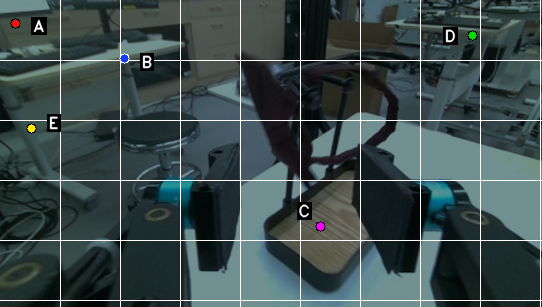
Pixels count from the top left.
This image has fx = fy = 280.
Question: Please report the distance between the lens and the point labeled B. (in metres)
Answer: 1.18 m

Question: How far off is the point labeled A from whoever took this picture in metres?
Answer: 1.63 m

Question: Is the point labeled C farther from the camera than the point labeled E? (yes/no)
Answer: No

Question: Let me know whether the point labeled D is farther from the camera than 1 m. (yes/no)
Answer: Yes

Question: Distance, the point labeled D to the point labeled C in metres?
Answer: 1.77 m

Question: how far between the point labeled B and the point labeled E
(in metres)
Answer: 0.56 m

